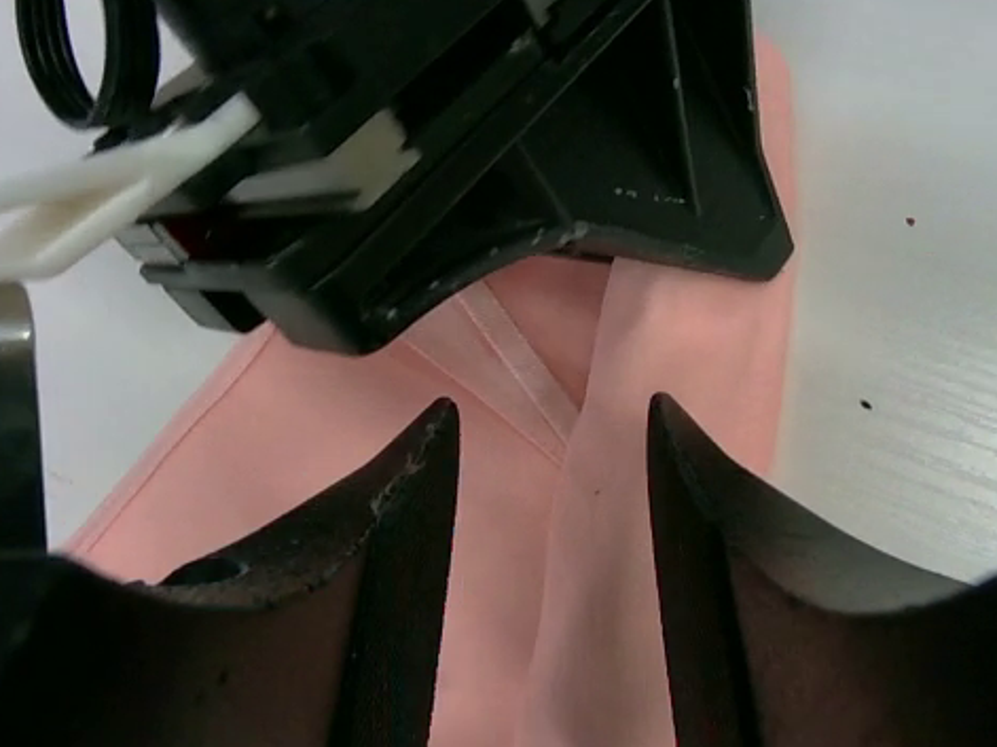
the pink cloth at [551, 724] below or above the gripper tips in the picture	below
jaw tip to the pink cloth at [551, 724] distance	6.8cm
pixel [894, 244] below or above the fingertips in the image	above
